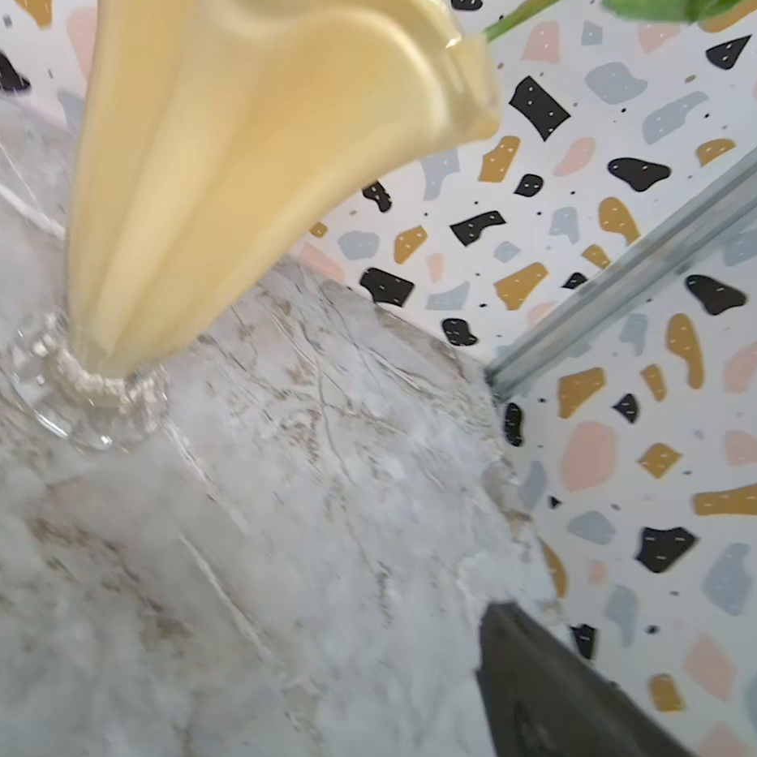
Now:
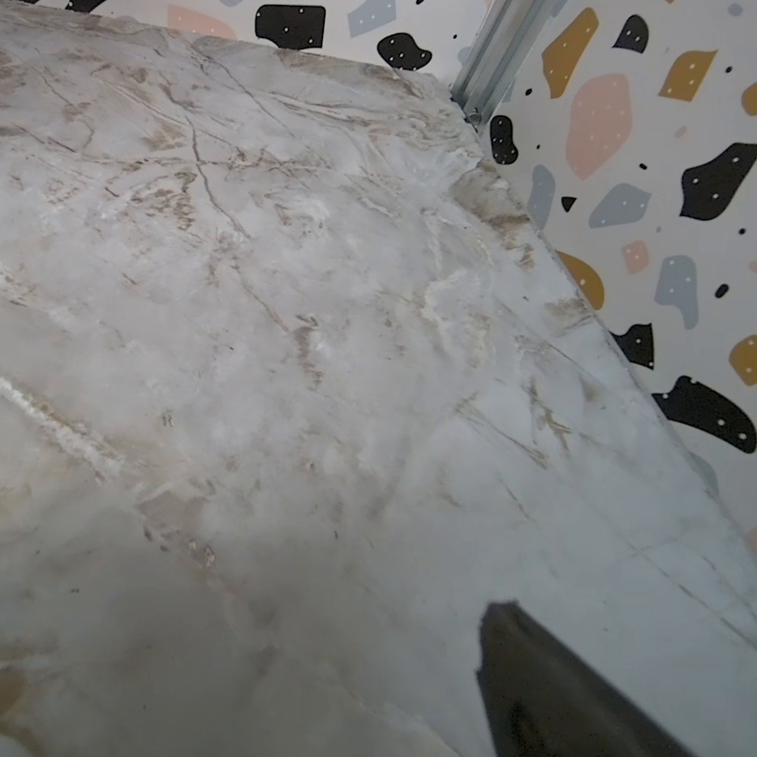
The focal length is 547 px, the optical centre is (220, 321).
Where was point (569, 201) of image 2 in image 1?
[555, 502]
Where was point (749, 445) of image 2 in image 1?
hidden
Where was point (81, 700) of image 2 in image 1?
out of view
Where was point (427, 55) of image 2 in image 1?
[474, 340]
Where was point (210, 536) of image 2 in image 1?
[322, 728]
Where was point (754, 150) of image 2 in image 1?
[692, 539]
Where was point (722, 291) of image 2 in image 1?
[652, 630]
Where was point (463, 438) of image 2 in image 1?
[474, 697]
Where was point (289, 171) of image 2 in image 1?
[379, 428]
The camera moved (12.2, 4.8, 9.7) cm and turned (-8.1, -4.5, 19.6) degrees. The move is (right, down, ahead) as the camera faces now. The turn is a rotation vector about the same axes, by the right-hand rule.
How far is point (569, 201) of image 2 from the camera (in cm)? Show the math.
Match in image 1: (555, 502)
Lens distortion: small, but non-square pixels can throw off triangulation
Depth ≈ 39.3 cm
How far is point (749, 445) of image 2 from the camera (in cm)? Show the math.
Match in image 1: hidden, so can't triangulate
Depth ≈ 27.8 cm
